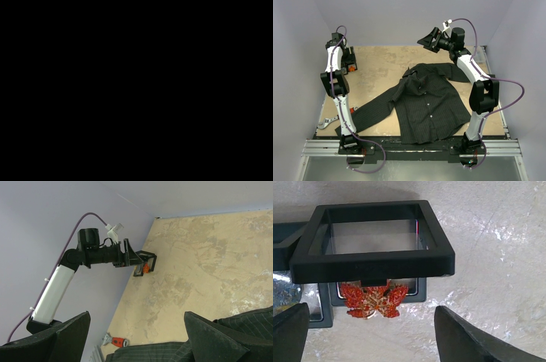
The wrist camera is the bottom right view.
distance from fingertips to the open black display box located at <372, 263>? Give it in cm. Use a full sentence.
The gap between the jaw tips and the open black display box located at <372, 263> is about 4.6 centimetres.
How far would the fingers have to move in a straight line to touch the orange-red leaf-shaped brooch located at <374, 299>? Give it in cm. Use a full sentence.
The distance separating the orange-red leaf-shaped brooch located at <374, 299> from the fingertips is 4.1 centimetres.
